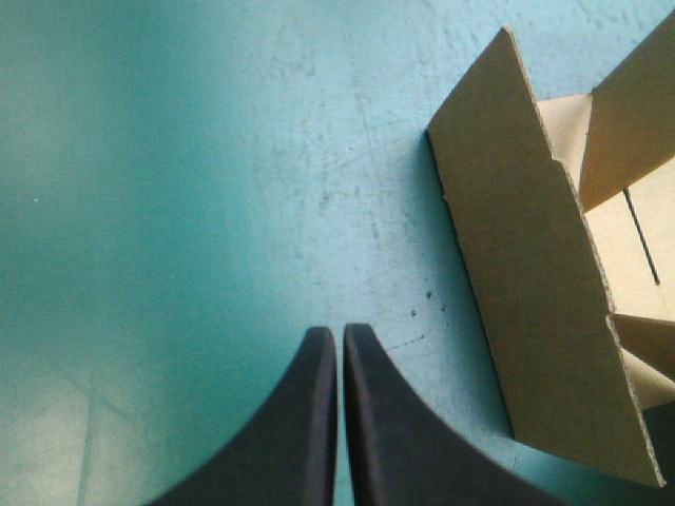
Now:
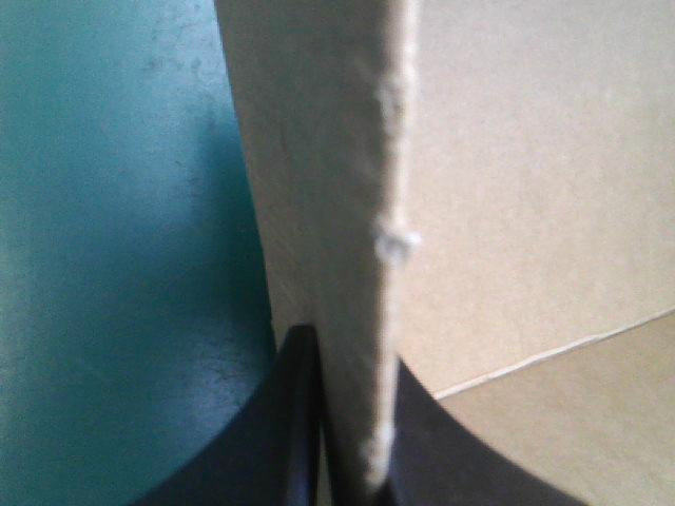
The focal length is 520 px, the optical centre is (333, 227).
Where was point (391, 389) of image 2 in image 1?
moved
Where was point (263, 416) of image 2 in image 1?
on the gripper
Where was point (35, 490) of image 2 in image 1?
out of view
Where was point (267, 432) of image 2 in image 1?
on the gripper
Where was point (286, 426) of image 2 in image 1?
on the gripper
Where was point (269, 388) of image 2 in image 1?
on the gripper
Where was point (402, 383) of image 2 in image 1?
on the gripper
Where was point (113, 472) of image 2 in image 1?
out of view
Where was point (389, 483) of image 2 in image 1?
on the gripper
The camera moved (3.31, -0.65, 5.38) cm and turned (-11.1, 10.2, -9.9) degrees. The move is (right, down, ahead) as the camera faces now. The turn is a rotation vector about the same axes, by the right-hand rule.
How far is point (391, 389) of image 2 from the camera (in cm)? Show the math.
In image 1: it moved, so can't triangulate
Depth ~ 8.2 cm
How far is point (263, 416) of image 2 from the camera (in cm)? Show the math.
In image 1: it moves with the camera, so can't triangulate
Depth ~ 8.0 cm
